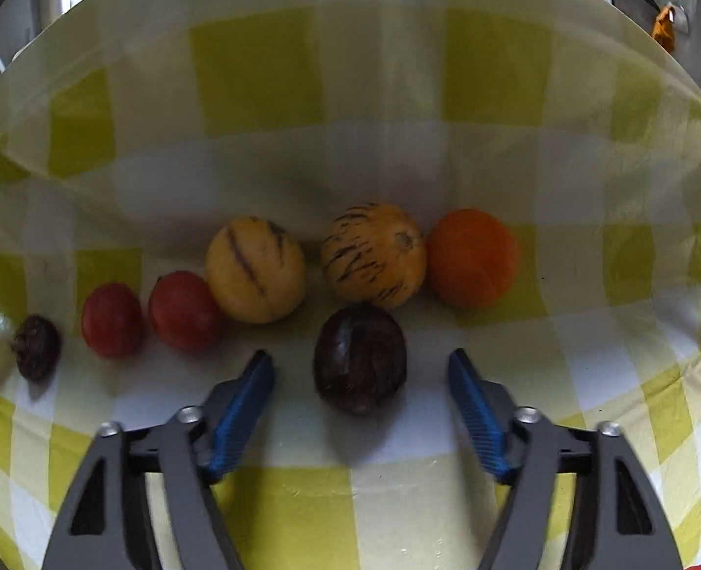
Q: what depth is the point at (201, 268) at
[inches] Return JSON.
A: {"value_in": 5.7}
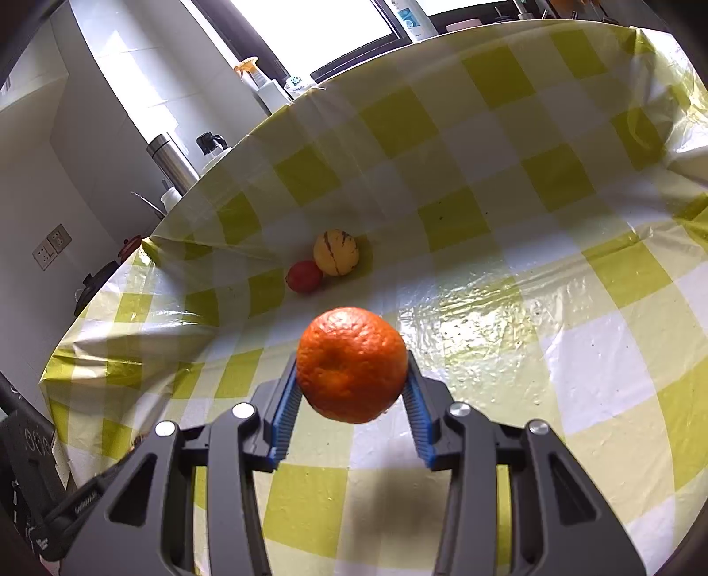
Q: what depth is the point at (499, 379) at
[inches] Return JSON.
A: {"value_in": 4.8}
